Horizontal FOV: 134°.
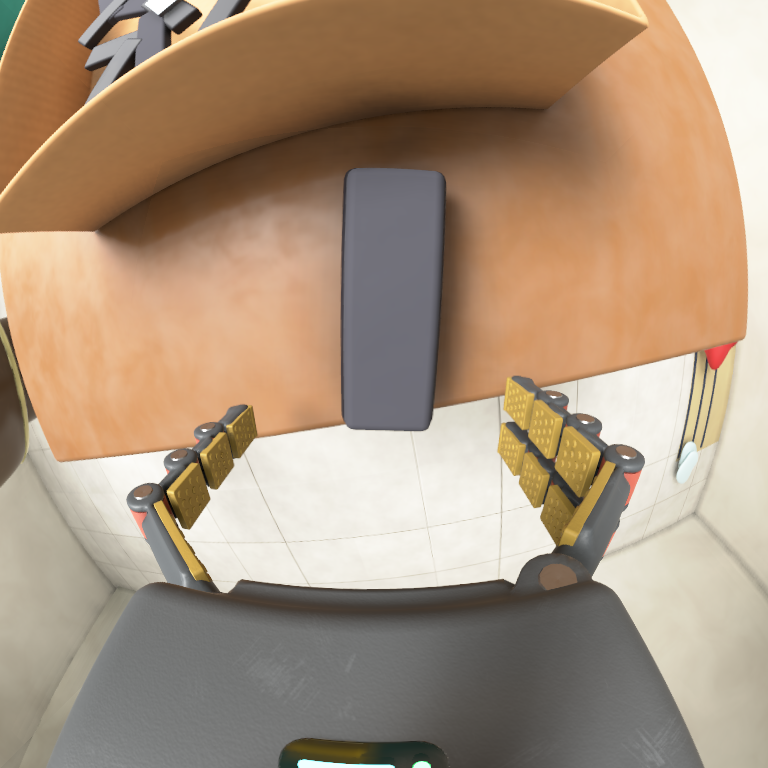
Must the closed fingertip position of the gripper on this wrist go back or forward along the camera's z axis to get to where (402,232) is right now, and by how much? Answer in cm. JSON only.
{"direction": "back", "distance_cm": 3.4}

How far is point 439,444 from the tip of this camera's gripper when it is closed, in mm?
940

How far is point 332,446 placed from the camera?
1075 mm

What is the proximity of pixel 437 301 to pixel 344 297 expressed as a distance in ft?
0.140

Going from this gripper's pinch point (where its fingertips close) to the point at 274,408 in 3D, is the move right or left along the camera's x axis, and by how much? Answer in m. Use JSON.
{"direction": "left", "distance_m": 0.070}

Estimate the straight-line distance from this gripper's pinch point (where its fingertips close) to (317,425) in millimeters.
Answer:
63

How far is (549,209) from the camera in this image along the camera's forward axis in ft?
0.544

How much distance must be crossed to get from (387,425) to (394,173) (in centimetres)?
12.1

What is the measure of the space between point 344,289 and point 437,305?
4.3 centimetres

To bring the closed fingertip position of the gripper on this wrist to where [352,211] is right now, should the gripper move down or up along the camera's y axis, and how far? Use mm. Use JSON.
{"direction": "up", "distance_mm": 94}

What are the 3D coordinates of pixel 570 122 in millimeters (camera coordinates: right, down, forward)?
(124, -173, 143)

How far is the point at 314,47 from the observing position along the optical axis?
0.075 m

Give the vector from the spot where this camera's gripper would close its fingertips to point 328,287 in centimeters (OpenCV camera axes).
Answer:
(-2.9, -7.4, 1.7)

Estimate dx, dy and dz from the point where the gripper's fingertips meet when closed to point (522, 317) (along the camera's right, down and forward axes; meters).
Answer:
(0.089, -0.059, 0.021)

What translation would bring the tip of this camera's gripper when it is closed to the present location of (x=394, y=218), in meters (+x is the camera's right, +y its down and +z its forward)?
(0.008, -0.091, -0.036)

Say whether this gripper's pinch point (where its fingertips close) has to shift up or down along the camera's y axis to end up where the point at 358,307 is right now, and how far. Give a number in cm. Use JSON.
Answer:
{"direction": "up", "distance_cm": 5.3}

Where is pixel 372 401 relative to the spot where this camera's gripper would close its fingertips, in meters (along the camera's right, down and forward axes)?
(-0.002, -0.009, -0.007)

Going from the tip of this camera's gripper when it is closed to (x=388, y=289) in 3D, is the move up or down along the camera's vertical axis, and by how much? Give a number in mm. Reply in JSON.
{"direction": "up", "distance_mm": 60}

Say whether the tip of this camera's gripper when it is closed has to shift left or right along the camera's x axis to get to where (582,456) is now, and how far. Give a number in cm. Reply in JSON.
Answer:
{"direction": "right", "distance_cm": 6.9}

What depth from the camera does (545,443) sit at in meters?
0.118
